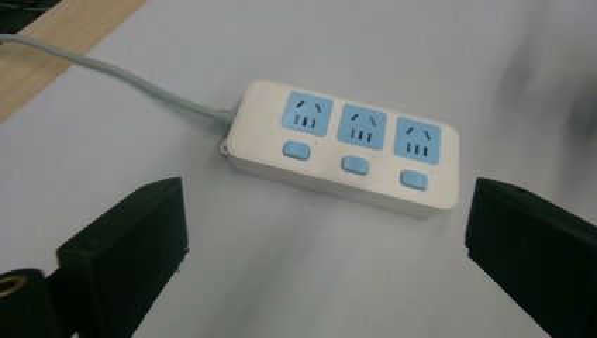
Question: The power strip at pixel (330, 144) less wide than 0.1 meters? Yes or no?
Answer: Yes.

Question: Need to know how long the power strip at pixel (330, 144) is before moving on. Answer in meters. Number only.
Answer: 0.165

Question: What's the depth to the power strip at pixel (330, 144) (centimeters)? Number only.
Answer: 22.0

